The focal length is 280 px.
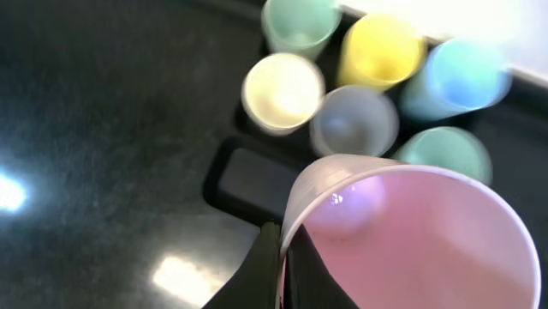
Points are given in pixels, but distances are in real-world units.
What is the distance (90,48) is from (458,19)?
0.440 m

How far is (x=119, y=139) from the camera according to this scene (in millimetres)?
343

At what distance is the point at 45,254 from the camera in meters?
0.318

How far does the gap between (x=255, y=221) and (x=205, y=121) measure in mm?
137

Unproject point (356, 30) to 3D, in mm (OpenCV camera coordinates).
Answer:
(87, -122, 270)

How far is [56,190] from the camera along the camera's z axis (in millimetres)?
331

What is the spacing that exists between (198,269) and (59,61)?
1.054 ft

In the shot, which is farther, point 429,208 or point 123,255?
point 123,255

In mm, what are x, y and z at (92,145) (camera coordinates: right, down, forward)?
(-218, -12, 341)

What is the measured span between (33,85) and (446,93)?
1.601 ft

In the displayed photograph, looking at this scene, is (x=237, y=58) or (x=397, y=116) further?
(x=237, y=58)

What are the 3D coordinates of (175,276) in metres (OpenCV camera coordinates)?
(-0.106, 0.139, 0.317)

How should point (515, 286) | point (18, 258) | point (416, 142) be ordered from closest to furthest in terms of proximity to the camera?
1. point (515, 286)
2. point (416, 142)
3. point (18, 258)

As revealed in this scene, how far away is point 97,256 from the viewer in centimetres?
31.9

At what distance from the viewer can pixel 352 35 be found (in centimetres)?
26.9

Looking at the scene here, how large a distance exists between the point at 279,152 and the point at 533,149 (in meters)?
0.316

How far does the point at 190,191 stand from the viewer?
0.334 meters

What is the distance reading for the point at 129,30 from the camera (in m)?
0.366

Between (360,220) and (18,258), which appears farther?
(18,258)

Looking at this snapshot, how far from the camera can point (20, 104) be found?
34.9cm

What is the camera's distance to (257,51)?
36.1 cm

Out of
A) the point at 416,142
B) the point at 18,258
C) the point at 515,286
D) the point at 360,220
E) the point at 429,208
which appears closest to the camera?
the point at 515,286

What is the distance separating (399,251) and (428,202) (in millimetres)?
28
